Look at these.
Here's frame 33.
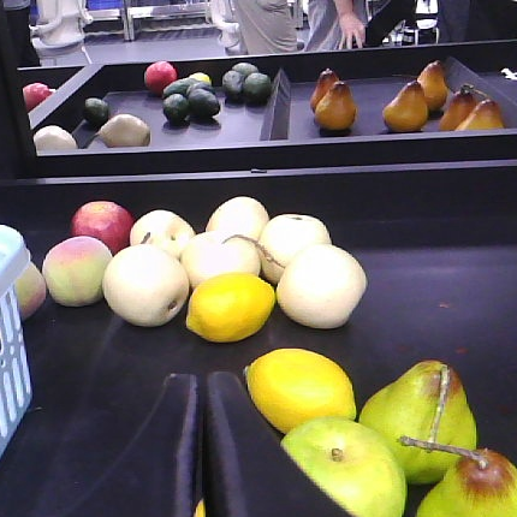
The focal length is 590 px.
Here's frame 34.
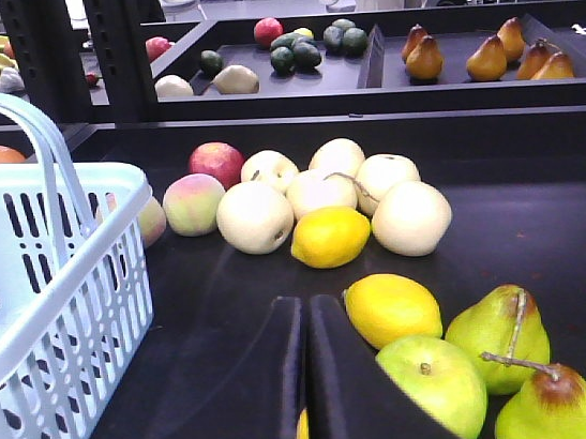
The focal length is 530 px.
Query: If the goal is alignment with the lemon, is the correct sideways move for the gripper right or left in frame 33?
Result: right
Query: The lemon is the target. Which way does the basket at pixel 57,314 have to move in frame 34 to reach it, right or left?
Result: right
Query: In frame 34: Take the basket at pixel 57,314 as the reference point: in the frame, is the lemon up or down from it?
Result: up
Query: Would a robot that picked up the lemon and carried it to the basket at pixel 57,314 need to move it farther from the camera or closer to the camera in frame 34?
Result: closer
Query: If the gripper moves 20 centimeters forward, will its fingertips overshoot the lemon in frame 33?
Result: no
